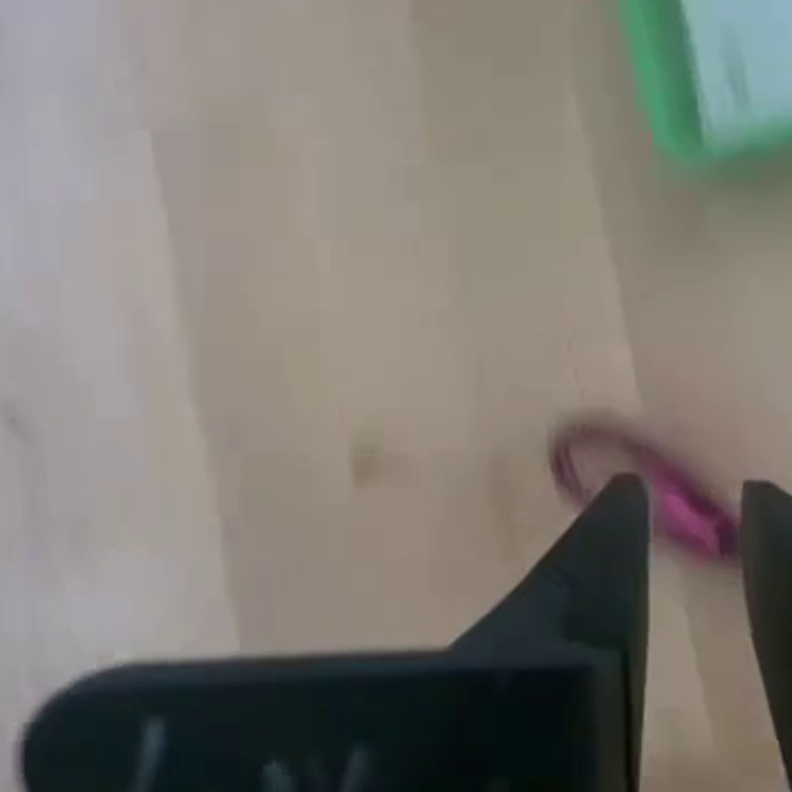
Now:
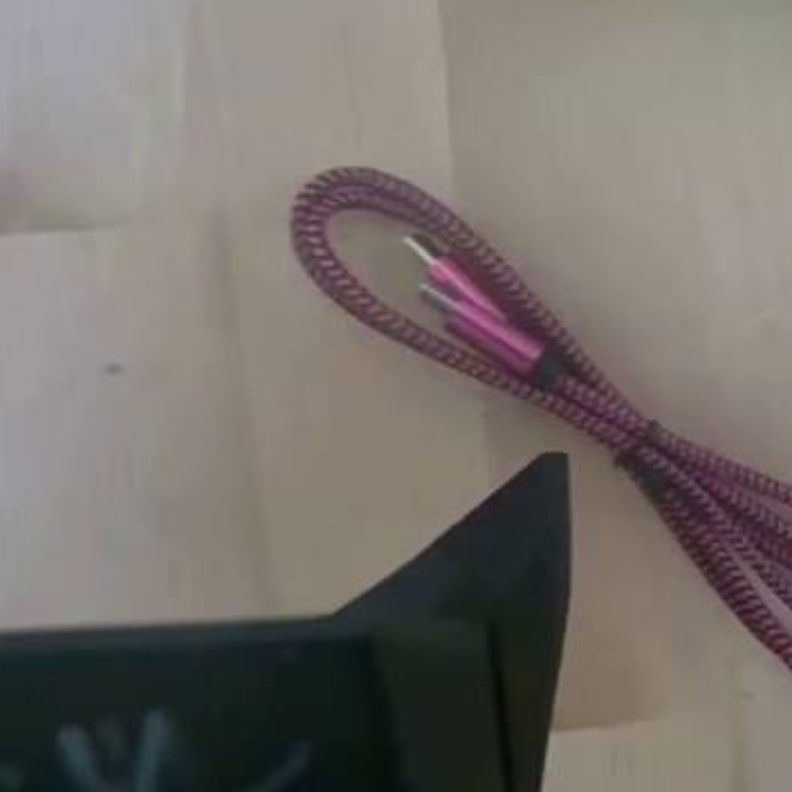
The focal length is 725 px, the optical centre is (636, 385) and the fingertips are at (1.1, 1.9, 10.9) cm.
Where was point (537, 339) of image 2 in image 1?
[712, 515]
